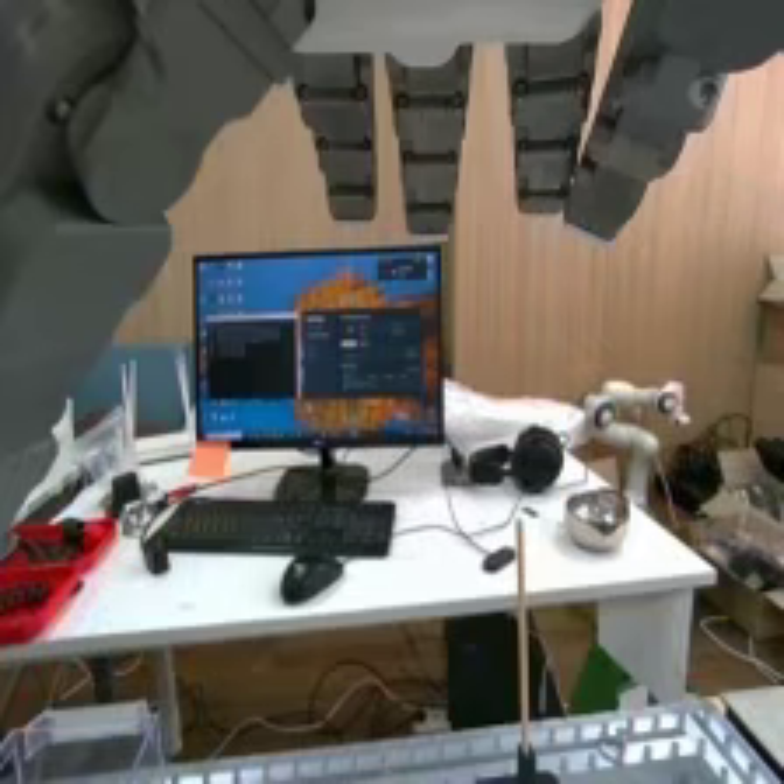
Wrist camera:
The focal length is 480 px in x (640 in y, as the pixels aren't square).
**Question:** Tell me how long the monitor is, end to end.
(a) 906 mm
(b) 530 mm
**Answer:** b

**Question:** Depth of the monitor from the viewer?
(a) 1040 mm
(b) 694 mm
**Answer:** a

